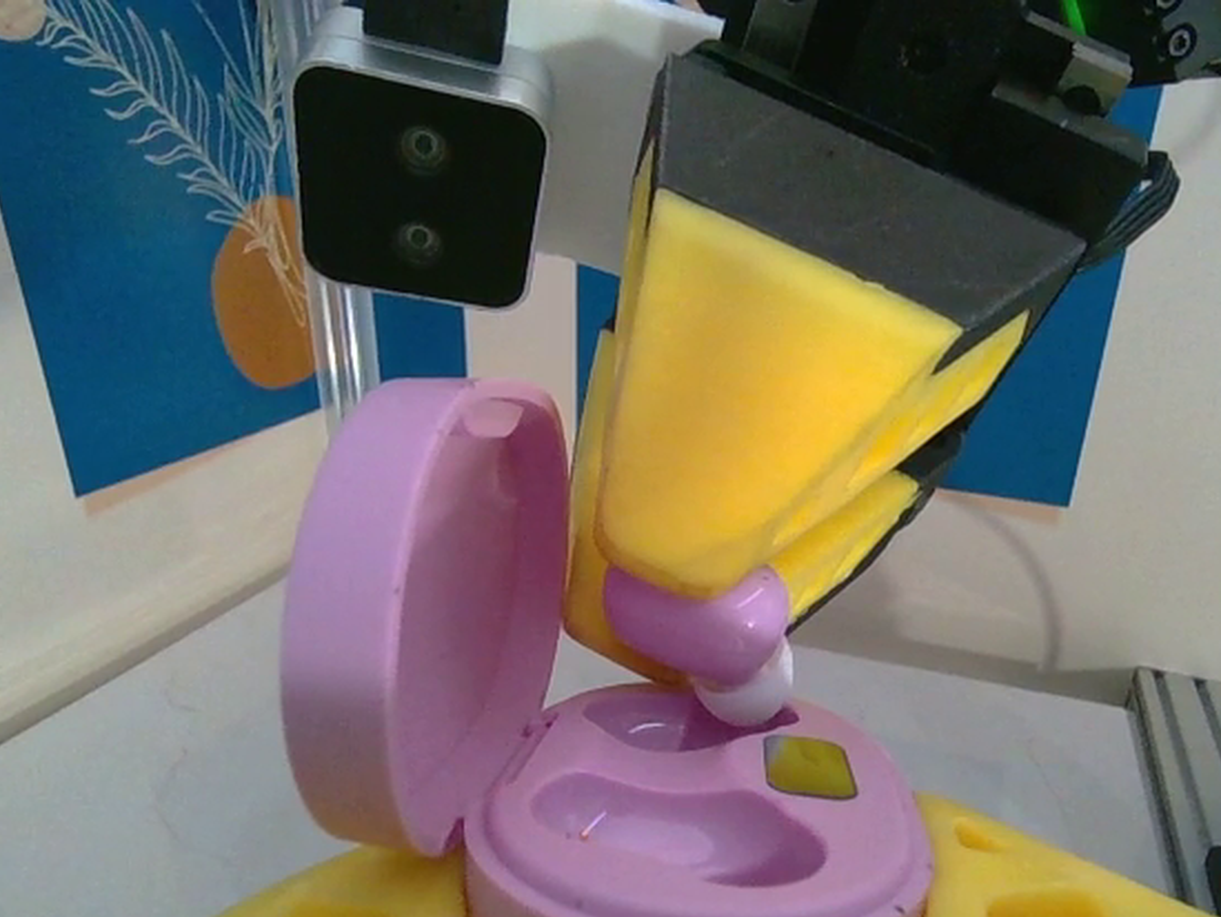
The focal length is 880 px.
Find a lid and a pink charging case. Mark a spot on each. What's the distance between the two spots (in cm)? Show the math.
Lid: pixel (422, 616), depth ≈ 7.9 cm
Pink charging case: pixel (689, 900), depth ≈ 5.9 cm
Offset across the image ≈ 3.0 cm
Depth offset = 7.9 - 5.9 = 2.0 cm
Distance = √(offset across the image² + depth offset²) = √(3.0² + 2.0²) = 3.6 cm
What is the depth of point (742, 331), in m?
0.086
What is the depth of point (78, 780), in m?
0.526
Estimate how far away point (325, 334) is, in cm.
79.5
